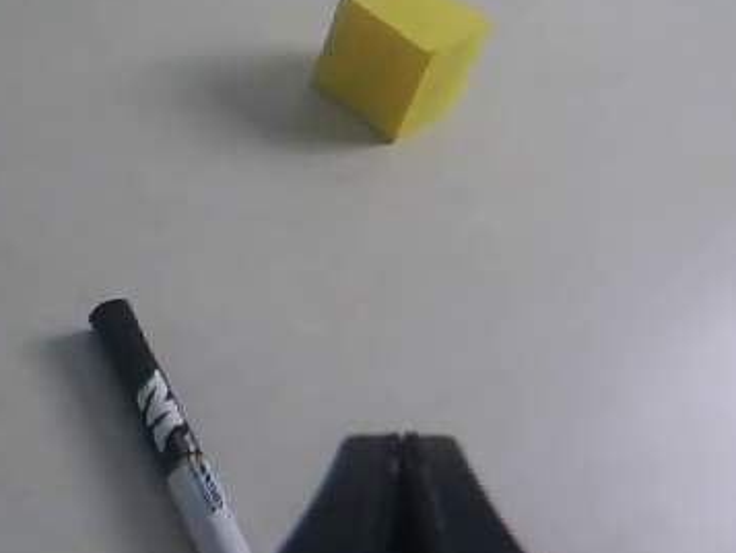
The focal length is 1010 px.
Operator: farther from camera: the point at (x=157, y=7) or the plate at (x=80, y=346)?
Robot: plate not visible
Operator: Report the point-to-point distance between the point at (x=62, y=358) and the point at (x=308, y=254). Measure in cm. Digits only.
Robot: 12.3
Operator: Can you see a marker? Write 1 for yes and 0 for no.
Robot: 1
